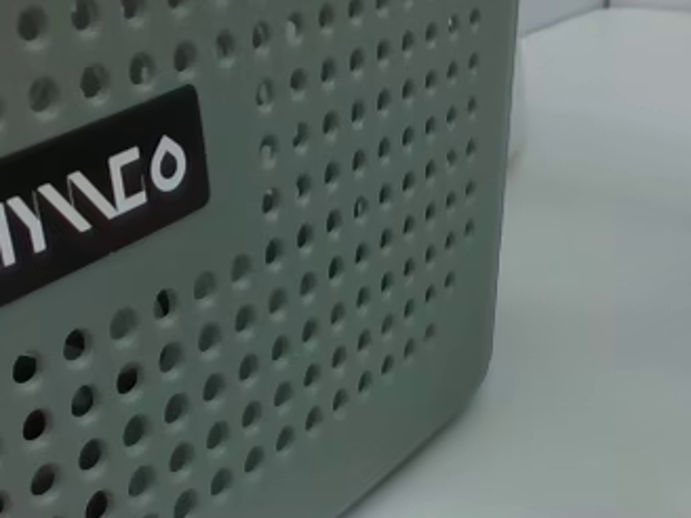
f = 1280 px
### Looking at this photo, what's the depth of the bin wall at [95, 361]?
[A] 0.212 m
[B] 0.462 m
[A] 0.212 m

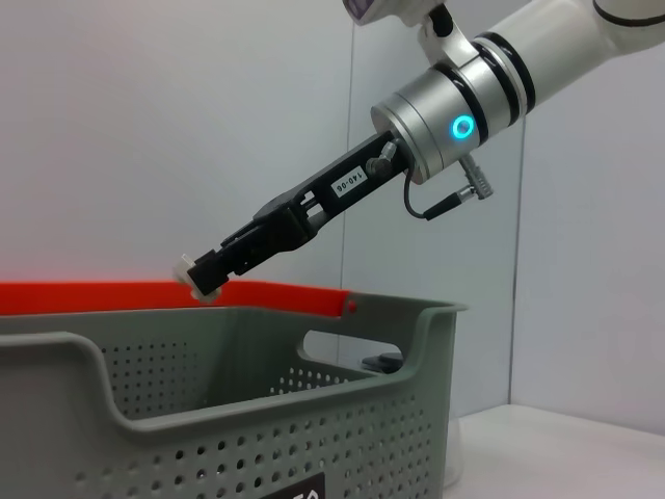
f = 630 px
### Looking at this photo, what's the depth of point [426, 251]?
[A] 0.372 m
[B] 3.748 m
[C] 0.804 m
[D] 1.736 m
[C] 0.804 m

